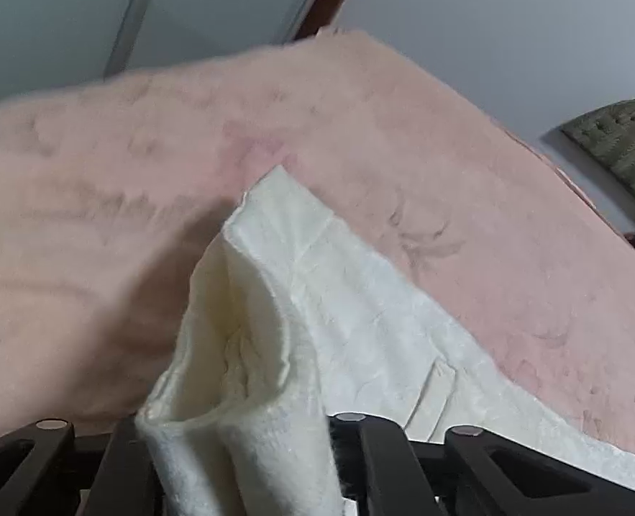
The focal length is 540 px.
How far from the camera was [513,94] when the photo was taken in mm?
1374

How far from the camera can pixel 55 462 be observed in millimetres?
79

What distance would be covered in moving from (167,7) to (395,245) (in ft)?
2.476

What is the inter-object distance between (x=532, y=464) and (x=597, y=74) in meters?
1.470

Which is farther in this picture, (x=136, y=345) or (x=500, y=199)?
(x=500, y=199)

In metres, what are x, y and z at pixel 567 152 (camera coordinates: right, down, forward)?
(0.699, -0.290, 1.369)

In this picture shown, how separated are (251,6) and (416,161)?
0.894 metres

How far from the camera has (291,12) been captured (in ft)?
4.349

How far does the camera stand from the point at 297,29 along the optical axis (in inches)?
56.99

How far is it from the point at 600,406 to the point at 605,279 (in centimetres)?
20.6

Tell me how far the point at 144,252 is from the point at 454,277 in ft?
0.599

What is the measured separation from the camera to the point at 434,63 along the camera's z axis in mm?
1428

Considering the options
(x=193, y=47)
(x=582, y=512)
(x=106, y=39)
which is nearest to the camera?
(x=582, y=512)

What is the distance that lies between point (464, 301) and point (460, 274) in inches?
0.97

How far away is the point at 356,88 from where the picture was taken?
0.434m

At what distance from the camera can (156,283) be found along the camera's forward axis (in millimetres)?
182

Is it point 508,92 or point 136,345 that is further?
point 508,92

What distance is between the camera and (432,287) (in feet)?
0.927

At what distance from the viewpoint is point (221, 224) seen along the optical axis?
0.218 m

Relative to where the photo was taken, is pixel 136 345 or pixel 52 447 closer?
pixel 52 447

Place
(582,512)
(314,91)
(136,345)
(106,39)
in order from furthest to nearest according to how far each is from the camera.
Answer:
(106,39) → (314,91) → (136,345) → (582,512)

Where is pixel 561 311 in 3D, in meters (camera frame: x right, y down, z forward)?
(0.187, 0.039, 0.381)

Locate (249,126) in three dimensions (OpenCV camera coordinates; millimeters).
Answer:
(-36, -71, 282)
